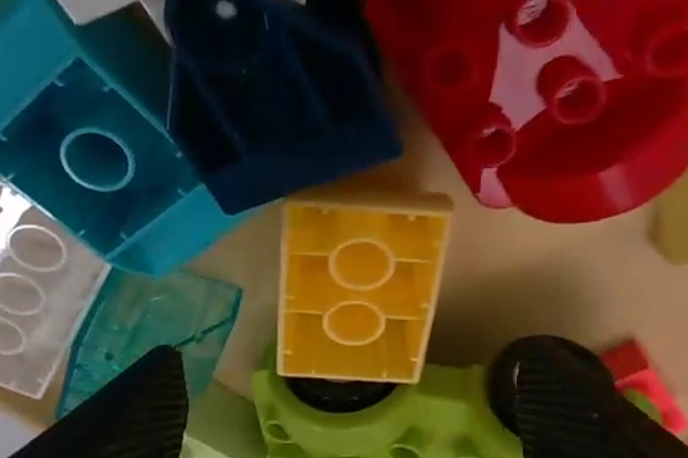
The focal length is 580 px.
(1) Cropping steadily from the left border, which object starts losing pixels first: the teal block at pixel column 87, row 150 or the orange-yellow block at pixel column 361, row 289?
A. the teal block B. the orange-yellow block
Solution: A.
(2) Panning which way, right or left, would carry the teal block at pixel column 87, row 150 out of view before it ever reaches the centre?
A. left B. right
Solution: B.
